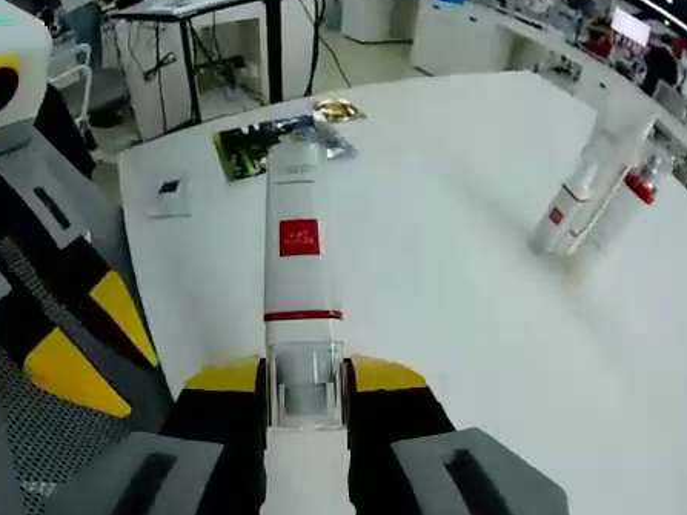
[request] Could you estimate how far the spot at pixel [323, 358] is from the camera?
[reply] The depth is 10.7 cm.
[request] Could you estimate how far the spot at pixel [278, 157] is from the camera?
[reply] The depth is 13.7 cm.
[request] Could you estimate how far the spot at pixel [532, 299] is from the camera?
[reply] The depth is 27.0 cm.
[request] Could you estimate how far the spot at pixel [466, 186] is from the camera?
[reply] The depth is 36.3 cm.
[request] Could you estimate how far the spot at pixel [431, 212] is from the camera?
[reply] The depth is 32.8 cm.
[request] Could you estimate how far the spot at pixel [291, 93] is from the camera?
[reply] The depth is 192.9 cm.
